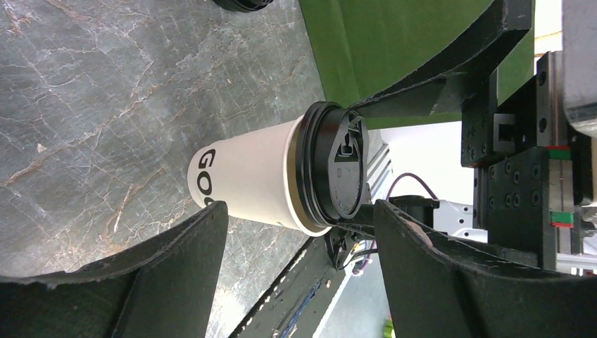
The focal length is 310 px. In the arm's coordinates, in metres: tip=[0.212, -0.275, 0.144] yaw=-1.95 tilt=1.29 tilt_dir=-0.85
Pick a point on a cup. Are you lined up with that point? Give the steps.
Cup: pixel (246, 176)
Where the gripper would land, going straight down: (141, 211)
Offset right in the image: about 0.028 m
Offset up in the image: about 0.023 m
Image right, in the arm's axes = (cos(yaw), sin(yaw)) = (cos(-1.95), sin(-1.95)) = (-0.370, -0.929)
Image up, in the arm's axes = (-sin(yaw), cos(yaw)) = (0.929, -0.370)
Move = offset right * image right + offset up * image up = 0.028 * (-0.370, -0.929) + 0.023 * (0.929, -0.370) = (0.011, -0.035) m
Goal = tip + move = (0.212, -0.275) + (0.011, -0.035) = (0.223, -0.310) m
Distance to move = sqrt(0.011^2 + (-0.035)^2) = 0.037 m
Lined up (within 0.02 m)? 0.037 >= 0.02, so no
